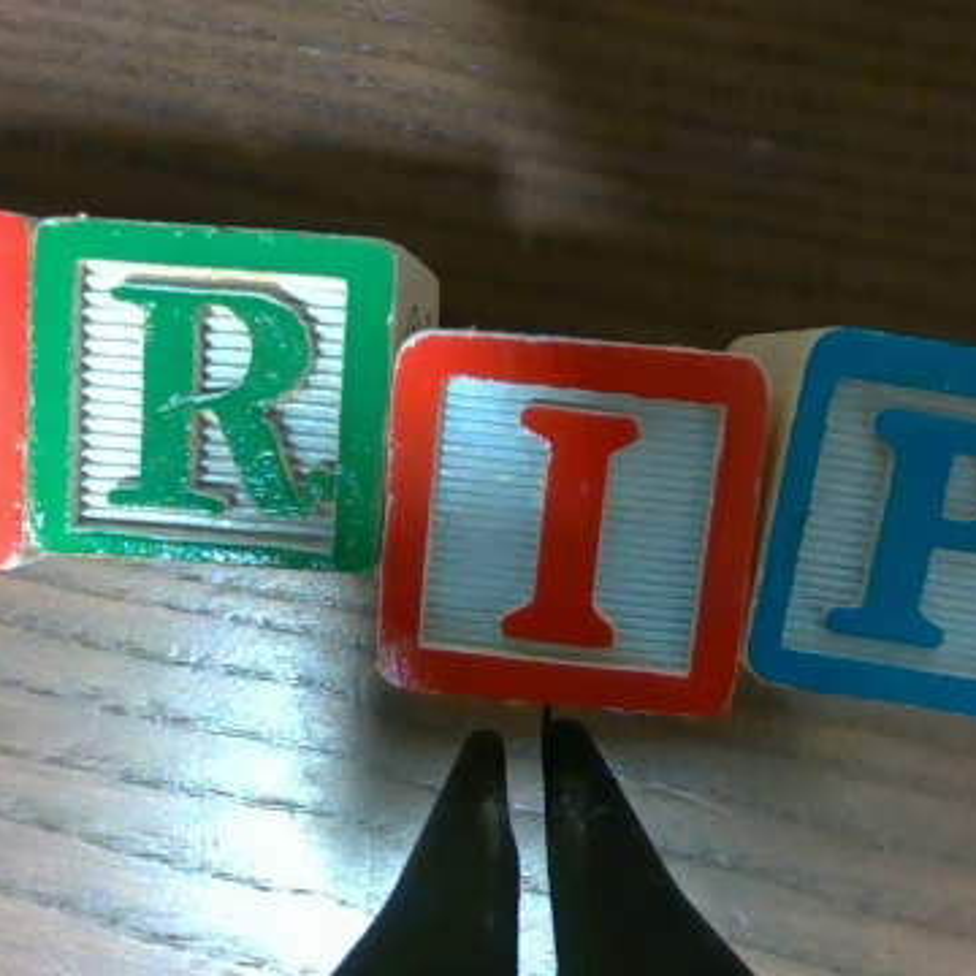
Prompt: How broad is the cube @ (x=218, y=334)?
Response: 2.8 cm

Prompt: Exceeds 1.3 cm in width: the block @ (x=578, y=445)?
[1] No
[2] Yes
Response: [2]

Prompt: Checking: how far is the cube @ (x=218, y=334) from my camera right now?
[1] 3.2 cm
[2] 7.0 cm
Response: [2]

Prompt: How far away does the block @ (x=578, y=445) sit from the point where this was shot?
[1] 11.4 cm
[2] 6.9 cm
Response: [2]

